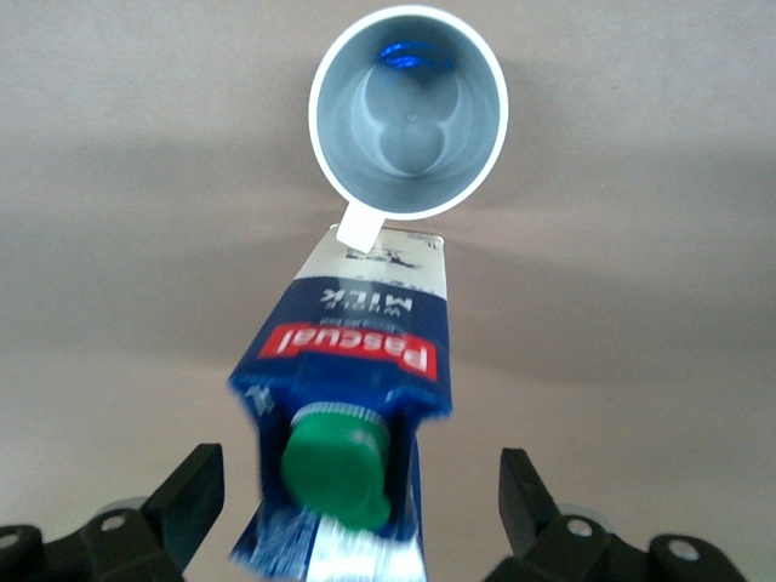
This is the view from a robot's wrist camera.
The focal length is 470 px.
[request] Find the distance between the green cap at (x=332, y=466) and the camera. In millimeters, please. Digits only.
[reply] 133
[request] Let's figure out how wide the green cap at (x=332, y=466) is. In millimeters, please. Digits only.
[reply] 30
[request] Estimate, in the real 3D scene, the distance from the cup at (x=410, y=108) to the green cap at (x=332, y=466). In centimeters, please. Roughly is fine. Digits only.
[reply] 21
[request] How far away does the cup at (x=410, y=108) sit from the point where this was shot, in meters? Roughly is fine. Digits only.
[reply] 0.27
